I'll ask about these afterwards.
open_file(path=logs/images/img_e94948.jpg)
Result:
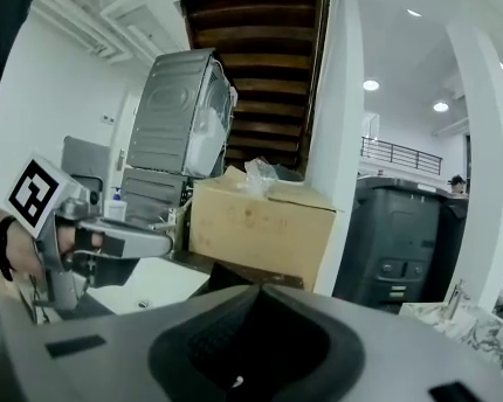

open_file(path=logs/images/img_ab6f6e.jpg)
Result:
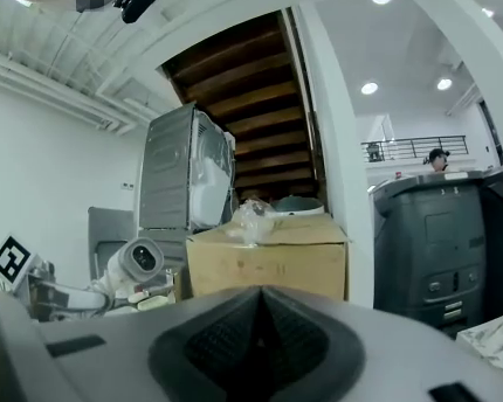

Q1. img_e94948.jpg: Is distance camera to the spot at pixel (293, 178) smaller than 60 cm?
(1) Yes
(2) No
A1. 2

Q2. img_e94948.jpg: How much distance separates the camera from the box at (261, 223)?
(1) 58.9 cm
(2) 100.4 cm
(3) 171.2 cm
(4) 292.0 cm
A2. 1

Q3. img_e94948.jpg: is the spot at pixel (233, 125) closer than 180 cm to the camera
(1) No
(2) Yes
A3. 1

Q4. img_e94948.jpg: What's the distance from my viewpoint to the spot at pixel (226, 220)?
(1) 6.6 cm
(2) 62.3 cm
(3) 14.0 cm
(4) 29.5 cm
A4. 2

